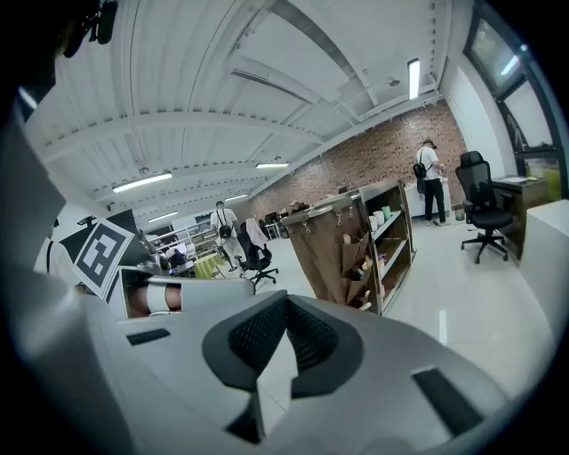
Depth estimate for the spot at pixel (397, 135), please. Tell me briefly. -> Relative to the camera, the spot at pixel (397, 135) sits at a depth of 2.12 m.
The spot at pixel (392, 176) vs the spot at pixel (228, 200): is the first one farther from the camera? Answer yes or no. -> no
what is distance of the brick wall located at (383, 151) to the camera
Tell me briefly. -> The brick wall located at (383, 151) is at a depth of 2.49 m.
